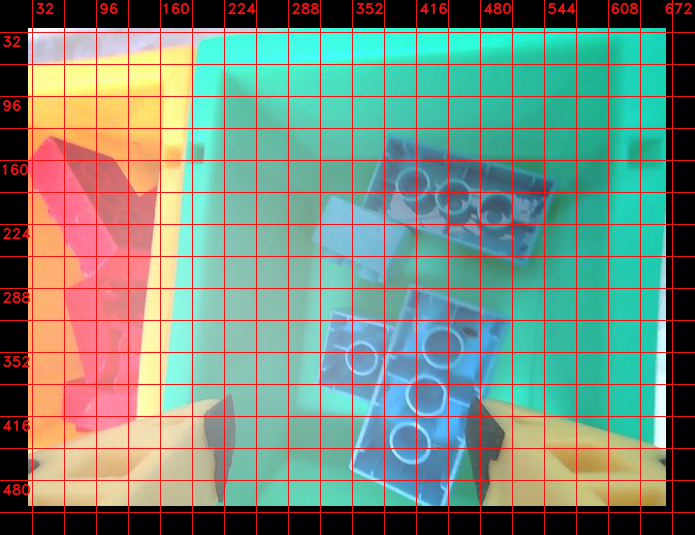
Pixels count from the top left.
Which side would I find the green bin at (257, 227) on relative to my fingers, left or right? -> left
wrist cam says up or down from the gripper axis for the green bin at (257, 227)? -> up
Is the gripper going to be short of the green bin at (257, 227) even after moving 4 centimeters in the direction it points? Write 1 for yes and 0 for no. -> 1
